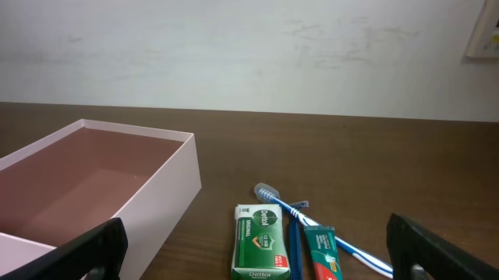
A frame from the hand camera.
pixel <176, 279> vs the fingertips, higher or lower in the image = lower
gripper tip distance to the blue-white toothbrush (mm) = 243
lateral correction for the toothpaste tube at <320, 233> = right
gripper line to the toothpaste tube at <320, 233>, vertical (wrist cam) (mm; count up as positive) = -141
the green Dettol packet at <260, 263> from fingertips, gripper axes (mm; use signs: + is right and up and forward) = 12, -134, 95
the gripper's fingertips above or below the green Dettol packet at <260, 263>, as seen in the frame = above
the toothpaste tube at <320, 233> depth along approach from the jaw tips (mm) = 140
